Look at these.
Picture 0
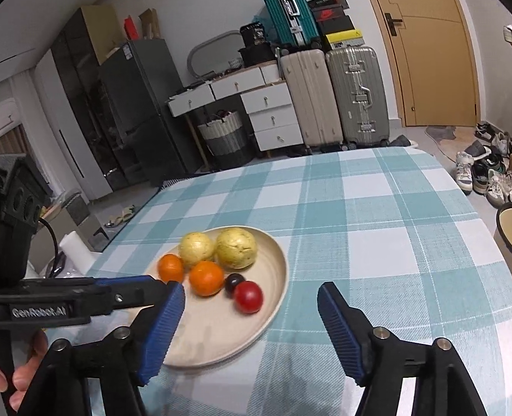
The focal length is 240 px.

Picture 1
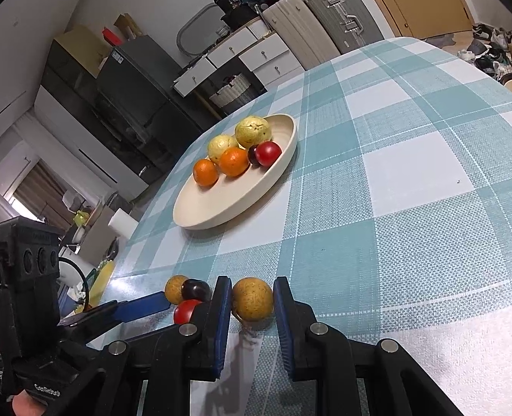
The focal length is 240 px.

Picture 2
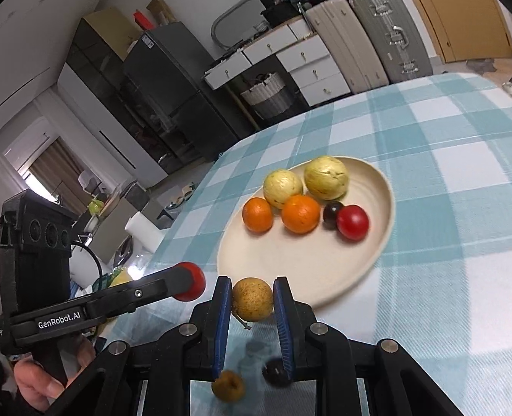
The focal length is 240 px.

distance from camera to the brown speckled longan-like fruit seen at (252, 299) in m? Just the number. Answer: 0.11
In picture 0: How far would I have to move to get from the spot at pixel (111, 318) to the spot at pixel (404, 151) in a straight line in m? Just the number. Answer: 0.62
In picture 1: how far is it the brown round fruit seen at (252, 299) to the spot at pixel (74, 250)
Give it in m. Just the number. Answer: 1.38
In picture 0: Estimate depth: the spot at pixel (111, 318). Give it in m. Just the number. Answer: 0.26
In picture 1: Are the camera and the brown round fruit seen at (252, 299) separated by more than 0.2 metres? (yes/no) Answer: no
